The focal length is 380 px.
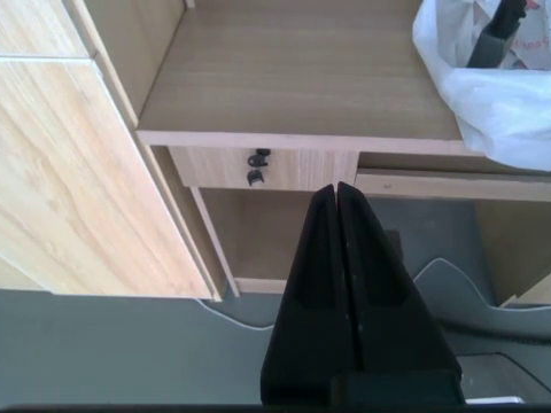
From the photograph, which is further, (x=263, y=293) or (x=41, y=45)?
(x=263, y=293)

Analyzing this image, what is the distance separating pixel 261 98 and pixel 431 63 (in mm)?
269

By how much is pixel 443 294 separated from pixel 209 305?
727 millimetres

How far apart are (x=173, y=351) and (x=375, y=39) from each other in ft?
3.126

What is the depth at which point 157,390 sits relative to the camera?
101.8cm

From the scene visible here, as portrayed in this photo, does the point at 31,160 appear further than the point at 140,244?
No

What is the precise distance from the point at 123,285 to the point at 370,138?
2.650 ft

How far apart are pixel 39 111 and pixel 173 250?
0.393 meters

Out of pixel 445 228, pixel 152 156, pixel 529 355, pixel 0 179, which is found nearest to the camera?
pixel 152 156

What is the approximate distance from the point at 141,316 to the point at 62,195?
1.847ft

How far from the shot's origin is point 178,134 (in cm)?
55.3

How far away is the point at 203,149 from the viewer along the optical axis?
23.33 inches

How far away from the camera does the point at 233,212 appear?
101.9 centimetres

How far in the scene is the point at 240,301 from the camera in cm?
115.8

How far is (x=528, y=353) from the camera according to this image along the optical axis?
1.008 metres

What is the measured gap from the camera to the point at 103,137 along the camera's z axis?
57.3 centimetres

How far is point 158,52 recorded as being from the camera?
622mm

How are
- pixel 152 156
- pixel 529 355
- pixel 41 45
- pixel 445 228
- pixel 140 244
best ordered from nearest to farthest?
pixel 41 45, pixel 152 156, pixel 140 244, pixel 529 355, pixel 445 228

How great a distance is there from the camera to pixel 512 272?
1.027 m

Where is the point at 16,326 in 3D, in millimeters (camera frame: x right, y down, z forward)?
(-774, 360, 1152)

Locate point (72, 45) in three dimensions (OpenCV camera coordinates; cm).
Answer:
(-23.7, -18.9, 45.3)

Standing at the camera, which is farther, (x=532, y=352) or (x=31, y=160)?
(x=532, y=352)

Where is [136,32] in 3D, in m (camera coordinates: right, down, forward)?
(-0.199, -0.249, 0.548)
